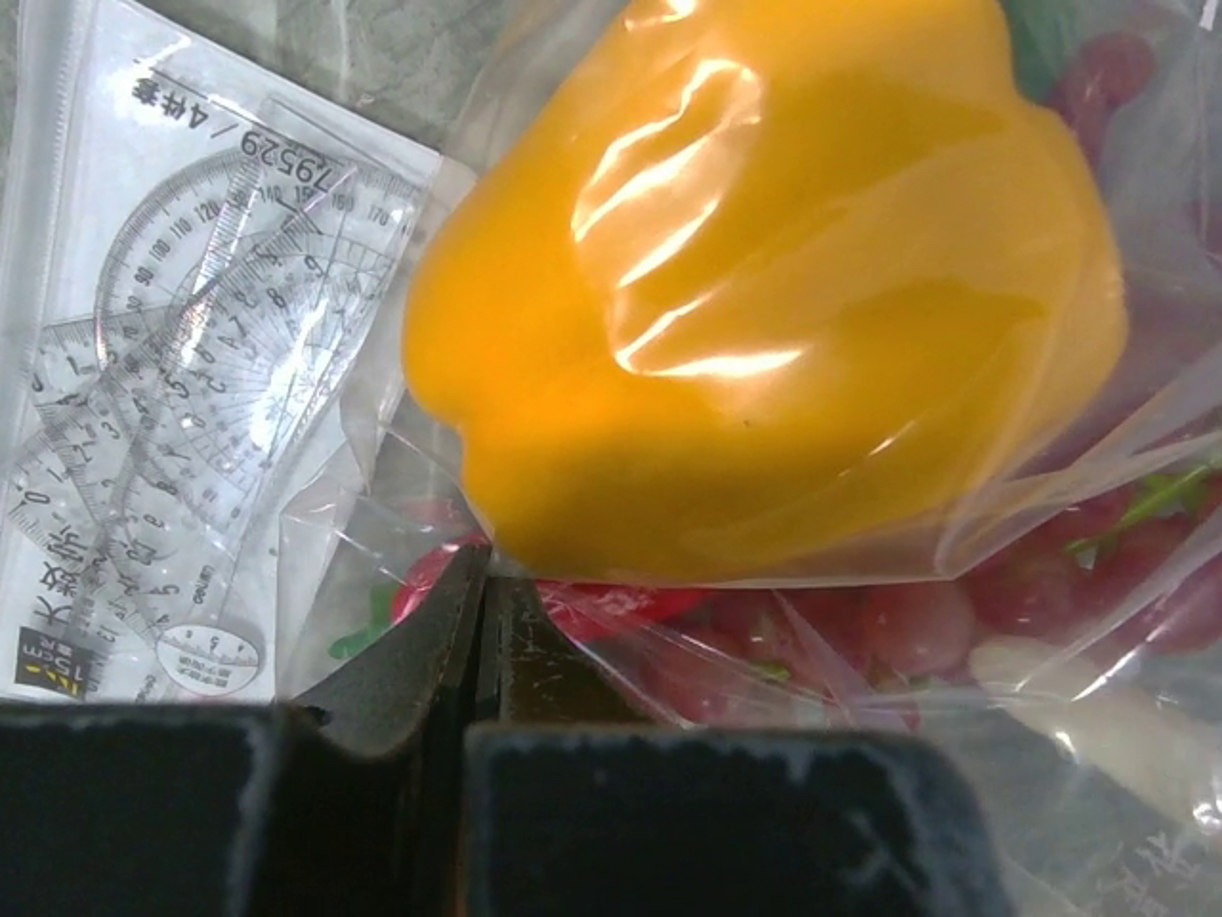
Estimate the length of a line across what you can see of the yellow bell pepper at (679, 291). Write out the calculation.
Actual size ≈ 8.6 cm
Opposite edges: (413, 291), (1121, 291)
Size in pixels = 1121 - 413 = 708 px
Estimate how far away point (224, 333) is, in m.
0.162
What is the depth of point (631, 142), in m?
0.090
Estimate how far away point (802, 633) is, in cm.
15.5
